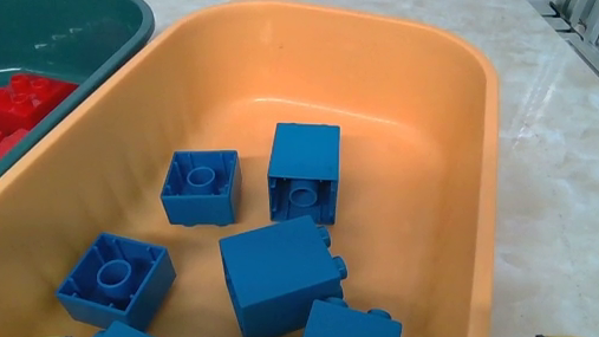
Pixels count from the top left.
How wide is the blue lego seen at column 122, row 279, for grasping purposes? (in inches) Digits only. 1.4
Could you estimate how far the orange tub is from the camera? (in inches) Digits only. 9.8
